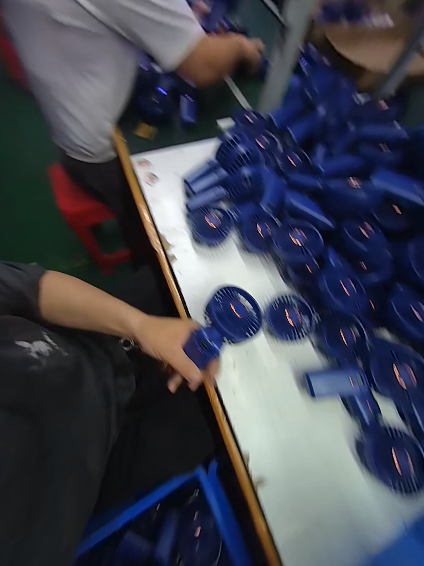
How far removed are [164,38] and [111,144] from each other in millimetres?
273

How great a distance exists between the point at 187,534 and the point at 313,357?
0.497m

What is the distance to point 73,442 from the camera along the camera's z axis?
28.2cm

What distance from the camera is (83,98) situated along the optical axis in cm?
48.7

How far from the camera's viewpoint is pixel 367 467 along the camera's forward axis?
12.32 inches

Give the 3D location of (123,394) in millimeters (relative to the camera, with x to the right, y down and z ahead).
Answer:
(-181, 229, 404)

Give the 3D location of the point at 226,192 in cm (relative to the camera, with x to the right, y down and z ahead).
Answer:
(3.1, -19.4, 42.1)

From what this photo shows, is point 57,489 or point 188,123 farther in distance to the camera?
point 188,123

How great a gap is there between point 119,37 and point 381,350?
0.815 m

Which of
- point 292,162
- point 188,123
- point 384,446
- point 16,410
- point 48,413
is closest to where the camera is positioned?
point 16,410

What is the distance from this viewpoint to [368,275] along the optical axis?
0.351 meters

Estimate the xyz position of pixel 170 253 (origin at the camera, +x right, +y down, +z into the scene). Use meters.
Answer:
(-0.086, -0.061, 0.414)

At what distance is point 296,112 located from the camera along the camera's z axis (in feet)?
1.626

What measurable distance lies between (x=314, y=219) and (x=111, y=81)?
0.583 metres

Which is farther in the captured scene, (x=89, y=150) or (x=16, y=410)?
(x=89, y=150)

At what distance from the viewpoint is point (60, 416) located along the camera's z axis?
0.895 feet

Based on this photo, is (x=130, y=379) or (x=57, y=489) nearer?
(x=57, y=489)

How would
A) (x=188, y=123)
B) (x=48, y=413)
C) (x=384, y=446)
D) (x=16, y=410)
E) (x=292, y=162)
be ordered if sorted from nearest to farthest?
1. (x=16, y=410)
2. (x=48, y=413)
3. (x=384, y=446)
4. (x=292, y=162)
5. (x=188, y=123)

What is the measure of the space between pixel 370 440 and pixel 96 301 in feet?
1.628

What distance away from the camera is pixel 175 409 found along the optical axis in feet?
1.412

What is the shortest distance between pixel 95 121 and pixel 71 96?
6.1 cm

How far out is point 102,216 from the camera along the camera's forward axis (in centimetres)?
83.5

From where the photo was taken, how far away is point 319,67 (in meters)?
0.747
